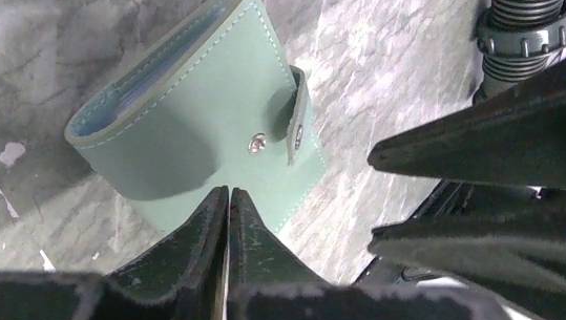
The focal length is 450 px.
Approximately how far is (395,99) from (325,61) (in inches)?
3.71

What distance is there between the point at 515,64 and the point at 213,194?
12.16 inches

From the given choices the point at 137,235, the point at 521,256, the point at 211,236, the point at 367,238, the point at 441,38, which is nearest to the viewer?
the point at 211,236

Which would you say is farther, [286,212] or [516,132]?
[286,212]

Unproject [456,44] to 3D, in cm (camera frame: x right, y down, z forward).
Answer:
(13.0, -8.7, 34.9)

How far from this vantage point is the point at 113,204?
0.160m

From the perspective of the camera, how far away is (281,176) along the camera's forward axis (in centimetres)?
18.9

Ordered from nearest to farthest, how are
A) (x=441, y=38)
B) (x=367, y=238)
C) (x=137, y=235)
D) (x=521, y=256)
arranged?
(x=521, y=256), (x=137, y=235), (x=441, y=38), (x=367, y=238)

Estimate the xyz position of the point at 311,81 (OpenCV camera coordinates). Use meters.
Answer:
(0.013, -0.039, 0.224)

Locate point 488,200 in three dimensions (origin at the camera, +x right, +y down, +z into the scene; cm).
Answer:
(20.6, 4.1, 47.4)

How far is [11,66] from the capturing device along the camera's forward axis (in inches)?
4.54

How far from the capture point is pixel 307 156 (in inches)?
7.72

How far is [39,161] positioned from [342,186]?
19.9 cm

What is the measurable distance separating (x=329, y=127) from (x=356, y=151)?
4.4 centimetres

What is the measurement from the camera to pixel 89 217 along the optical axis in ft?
0.506

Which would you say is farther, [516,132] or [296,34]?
[296,34]

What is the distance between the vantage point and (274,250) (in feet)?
0.304

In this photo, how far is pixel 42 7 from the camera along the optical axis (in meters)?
0.116

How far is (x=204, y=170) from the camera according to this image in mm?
155

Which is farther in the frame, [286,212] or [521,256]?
[286,212]

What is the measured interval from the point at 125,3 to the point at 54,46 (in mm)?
25

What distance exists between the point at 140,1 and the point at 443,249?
0.385 ft

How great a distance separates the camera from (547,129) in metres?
0.142
